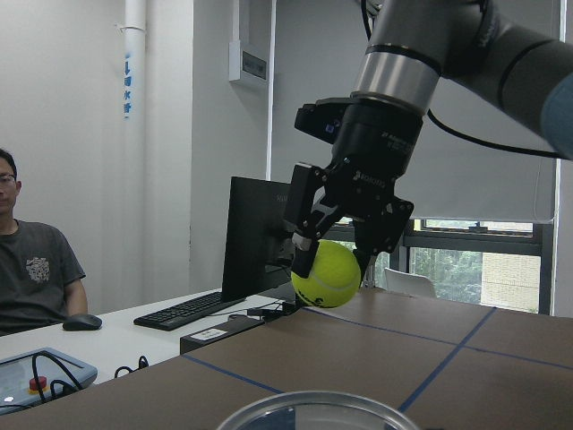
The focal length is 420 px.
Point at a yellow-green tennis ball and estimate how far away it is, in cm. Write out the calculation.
Position in the image: (331, 284)
Edge pixels: (305, 303), (351, 251)
Size in pixels = sqrt((351 - 305)**2 + (303 - 251)**2) = 69 px
Actual size ~ 5.8 cm
Distance from the camera = focal length * actual size / size in pixels = 420 * 5.8 / 69 = 35.3 cm
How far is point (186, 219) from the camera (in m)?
2.44
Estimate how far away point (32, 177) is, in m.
2.32
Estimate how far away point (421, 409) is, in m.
0.58
